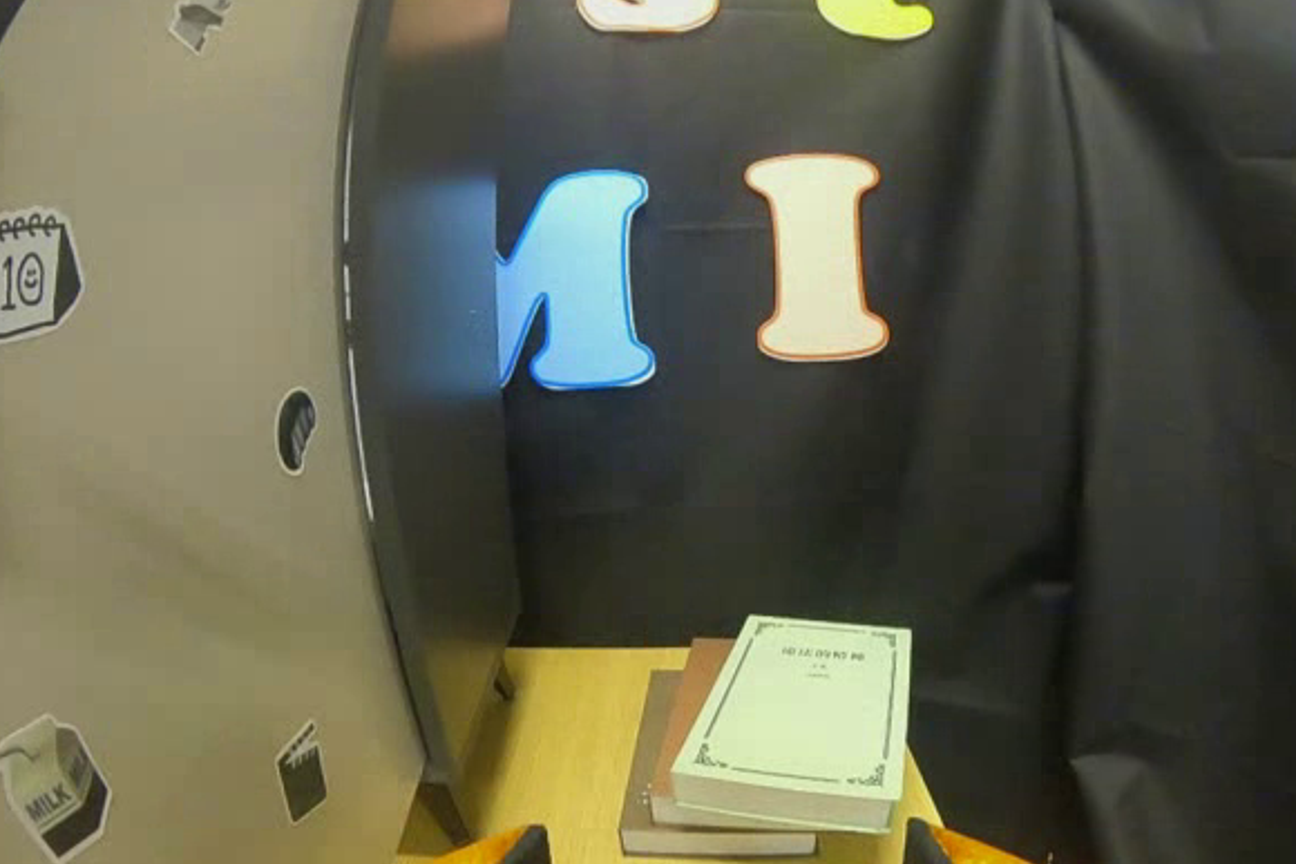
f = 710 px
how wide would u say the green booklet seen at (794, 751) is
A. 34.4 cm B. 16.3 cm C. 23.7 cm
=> B
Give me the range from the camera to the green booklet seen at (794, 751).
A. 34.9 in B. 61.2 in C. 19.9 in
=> C
